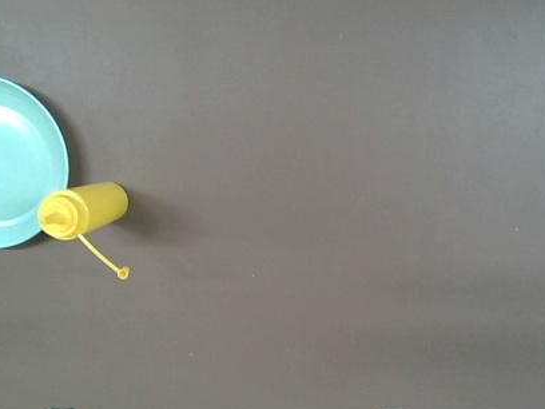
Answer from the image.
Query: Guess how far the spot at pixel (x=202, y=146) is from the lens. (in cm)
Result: 61.1 cm
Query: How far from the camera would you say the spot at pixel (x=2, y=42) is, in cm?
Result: 60.0 cm
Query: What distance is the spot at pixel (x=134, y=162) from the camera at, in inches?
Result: 24.1 in
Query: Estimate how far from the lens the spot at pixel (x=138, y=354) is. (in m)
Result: 0.640 m
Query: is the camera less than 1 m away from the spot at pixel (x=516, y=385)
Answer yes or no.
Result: yes
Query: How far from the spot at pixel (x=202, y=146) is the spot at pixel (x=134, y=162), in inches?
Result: 3.3 in
